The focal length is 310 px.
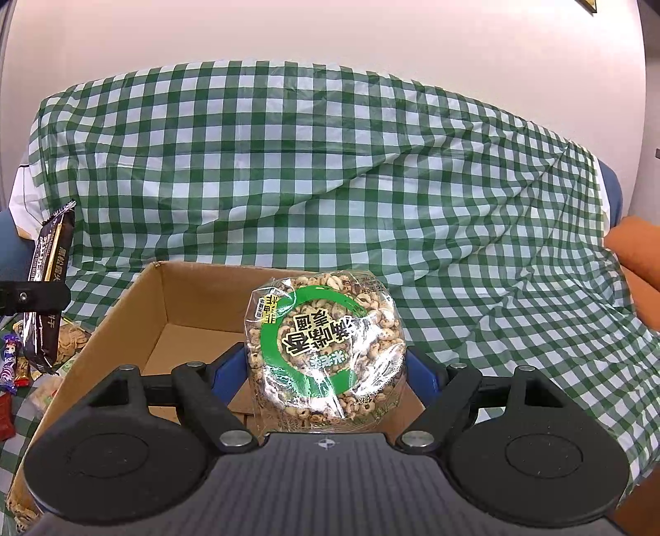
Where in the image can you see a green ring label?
(324, 349)

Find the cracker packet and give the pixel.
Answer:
(45, 337)

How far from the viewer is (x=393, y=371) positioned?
12.2 cm

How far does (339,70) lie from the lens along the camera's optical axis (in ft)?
1.840

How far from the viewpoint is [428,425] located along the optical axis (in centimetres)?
6.1

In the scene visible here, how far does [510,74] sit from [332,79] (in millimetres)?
617

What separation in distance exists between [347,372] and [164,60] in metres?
0.796

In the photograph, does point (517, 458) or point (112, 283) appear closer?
point (517, 458)

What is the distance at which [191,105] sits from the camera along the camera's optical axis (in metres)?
0.514

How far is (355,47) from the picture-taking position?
59.9 centimetres

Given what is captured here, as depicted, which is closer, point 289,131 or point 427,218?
point 289,131

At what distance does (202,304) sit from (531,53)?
47.48 inches

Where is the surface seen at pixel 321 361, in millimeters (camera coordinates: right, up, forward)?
(-2, -35, 121)

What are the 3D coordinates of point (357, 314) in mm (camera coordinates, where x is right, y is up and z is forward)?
(13, -17, 136)

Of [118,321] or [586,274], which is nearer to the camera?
[118,321]

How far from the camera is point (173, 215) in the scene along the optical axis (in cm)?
53.7

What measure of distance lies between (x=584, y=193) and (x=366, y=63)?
0.833m

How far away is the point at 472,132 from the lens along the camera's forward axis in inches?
24.97

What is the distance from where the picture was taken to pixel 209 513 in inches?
1.37
